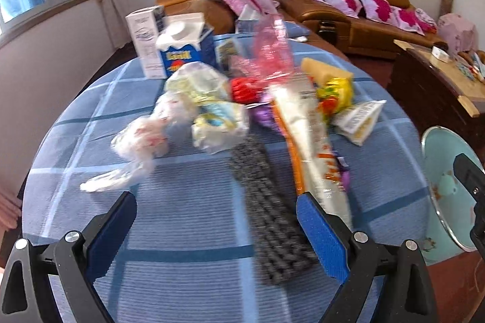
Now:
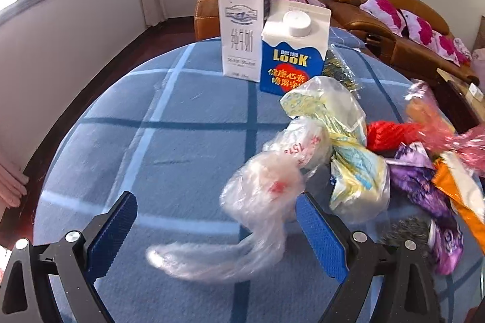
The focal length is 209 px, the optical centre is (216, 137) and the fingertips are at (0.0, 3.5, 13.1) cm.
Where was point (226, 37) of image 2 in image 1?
[141, 51]
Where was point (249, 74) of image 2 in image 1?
[161, 74]
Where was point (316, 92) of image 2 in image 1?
[182, 74]
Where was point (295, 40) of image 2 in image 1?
[177, 43]
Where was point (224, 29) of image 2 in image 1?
[138, 46]
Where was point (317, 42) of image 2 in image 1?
[193, 39]
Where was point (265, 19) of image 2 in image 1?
[160, 33]
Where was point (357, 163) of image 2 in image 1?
[217, 112]
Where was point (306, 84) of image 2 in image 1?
[178, 70]
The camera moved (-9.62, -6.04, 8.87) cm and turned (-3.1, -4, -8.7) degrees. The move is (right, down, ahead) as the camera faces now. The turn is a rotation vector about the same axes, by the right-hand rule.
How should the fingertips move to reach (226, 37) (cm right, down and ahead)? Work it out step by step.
Same point in image 1: (141, 51)
Lens distortion: too large to triangulate
Depth ~ 23.6 cm
Right of the camera ~ 1.2 cm
Down from the camera ~ -12.3 cm
From the fingertips = (right, down, depth) - fingertips = (1.2, -12.3, 23.6) - (0.0, 3.5, 13.1) = (1.2, -15.8, 10.5) cm
Between the fingers? no
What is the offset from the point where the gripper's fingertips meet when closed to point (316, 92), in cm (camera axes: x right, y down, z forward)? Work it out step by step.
Same point in image 1: (182, 74)
Lens distortion: too large to triangulate
Depth ~ 16.5 cm
Right of the camera ~ 8.8 cm
Down from the camera ~ -4.0 cm
From the fingertips = (right, down, depth) - fingertips = (8.8, -4.0, 16.5) - (0.0, 3.5, 13.1) = (8.8, -7.5, 3.4) cm
Between the fingers? no
